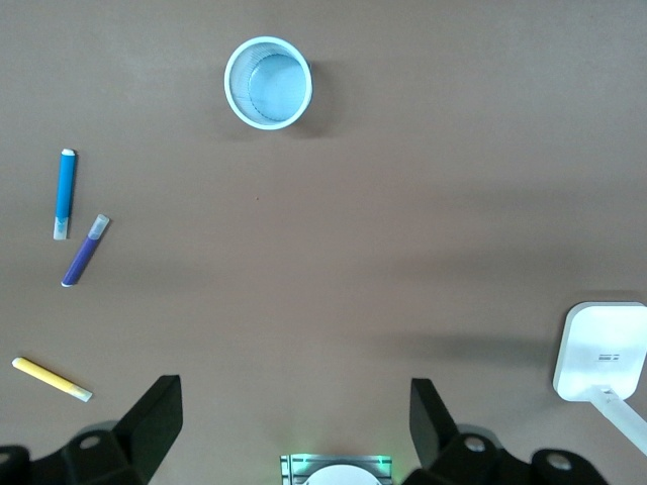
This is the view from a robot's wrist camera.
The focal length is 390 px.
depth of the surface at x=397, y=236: 0.550 metres
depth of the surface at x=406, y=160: 0.516 metres
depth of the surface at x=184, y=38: 0.478 metres
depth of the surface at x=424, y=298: 0.580 metres
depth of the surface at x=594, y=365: 0.589 metres
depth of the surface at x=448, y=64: 0.476 metres
